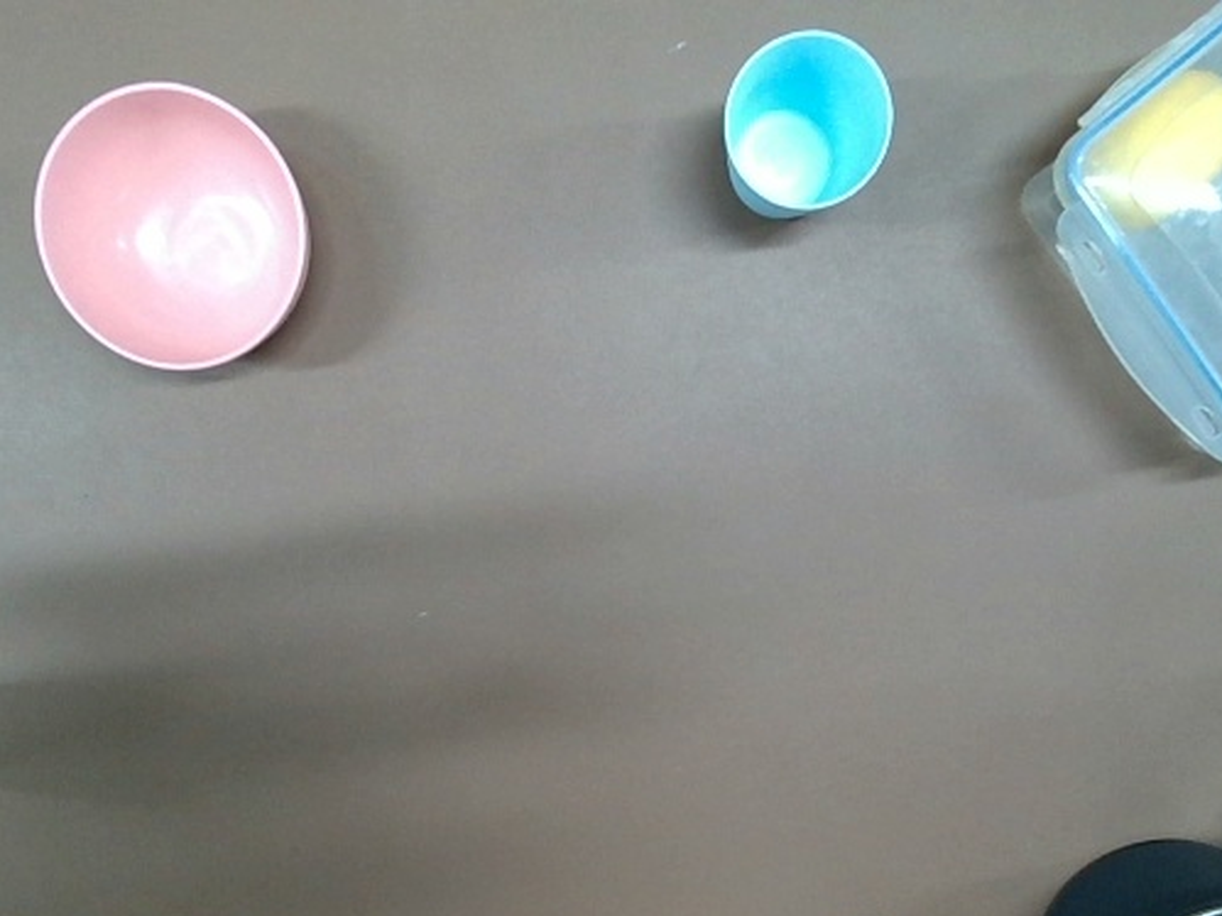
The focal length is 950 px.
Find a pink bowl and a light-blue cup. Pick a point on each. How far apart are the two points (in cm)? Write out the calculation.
Pink bowl: pixel (167, 202), depth ≈ 49.6 cm
Light-blue cup: pixel (809, 104), depth ≈ 48.4 cm
Gap across the image ≈ 33.9 cm
Depth gap = 49.6 - 48.4 = 1.2 cm
Distance = sqrt(gap across the image^2 + depth gap^2) = sqrt(33.9^2 + 1.2^2) = 33.9 cm
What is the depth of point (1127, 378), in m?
0.528
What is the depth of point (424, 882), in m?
0.590
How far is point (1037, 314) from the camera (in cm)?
52.1
